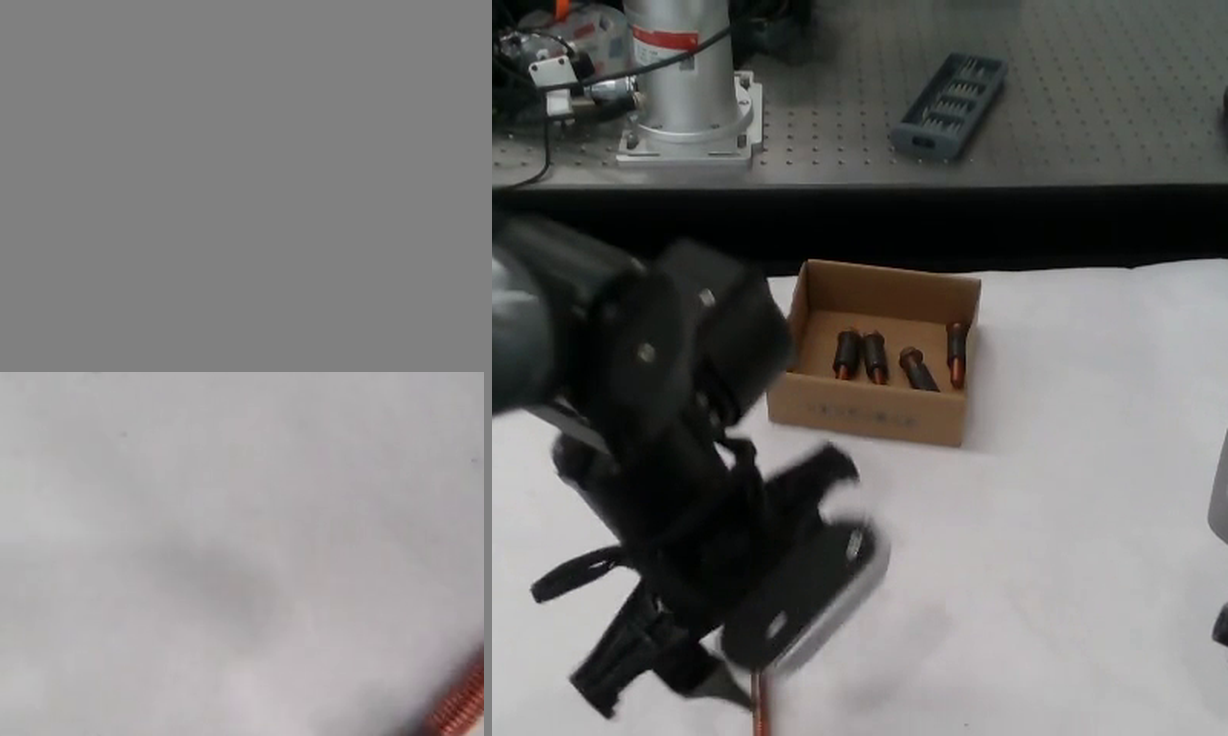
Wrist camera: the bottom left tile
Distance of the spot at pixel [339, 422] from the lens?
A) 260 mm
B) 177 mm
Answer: B)
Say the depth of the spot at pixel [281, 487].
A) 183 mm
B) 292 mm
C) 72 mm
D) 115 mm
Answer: A)
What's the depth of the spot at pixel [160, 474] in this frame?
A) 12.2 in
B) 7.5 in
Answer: B)
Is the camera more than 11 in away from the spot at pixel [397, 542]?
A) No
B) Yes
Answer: A)
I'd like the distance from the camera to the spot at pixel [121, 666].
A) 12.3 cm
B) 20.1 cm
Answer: B)
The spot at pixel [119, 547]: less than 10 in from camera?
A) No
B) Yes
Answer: B)
